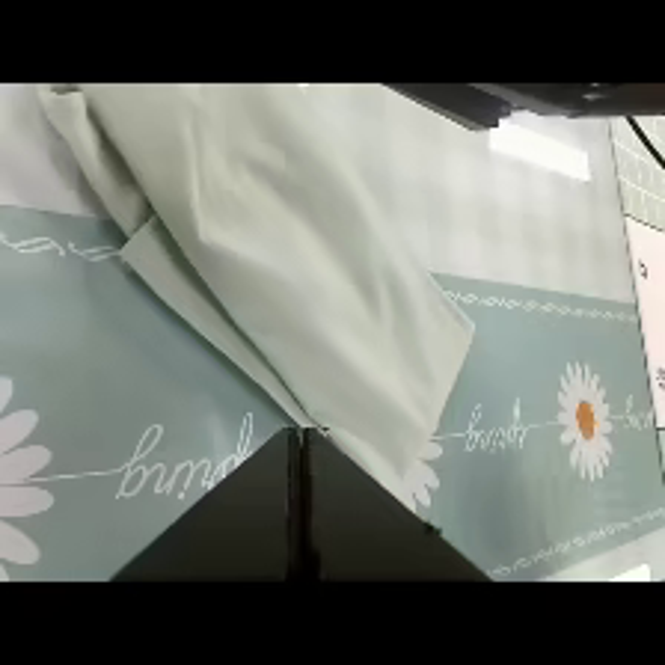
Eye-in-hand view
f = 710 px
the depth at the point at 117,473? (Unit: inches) 14.3 inches
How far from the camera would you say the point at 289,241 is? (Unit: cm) 47.4 centimeters
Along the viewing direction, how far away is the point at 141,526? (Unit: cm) 36.7 centimeters
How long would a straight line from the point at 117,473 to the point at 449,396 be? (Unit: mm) 300 millimeters
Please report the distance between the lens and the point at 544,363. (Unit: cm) 69.5 centimeters
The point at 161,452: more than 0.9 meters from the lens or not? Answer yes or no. no
